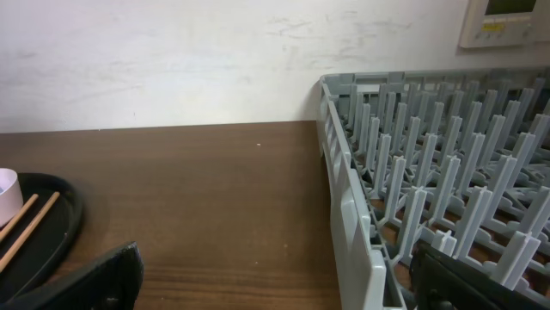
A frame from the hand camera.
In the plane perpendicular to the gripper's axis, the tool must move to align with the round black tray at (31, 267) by 26.4 cm to the left and 16.7 cm down.
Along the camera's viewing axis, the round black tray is 30.2 cm out.
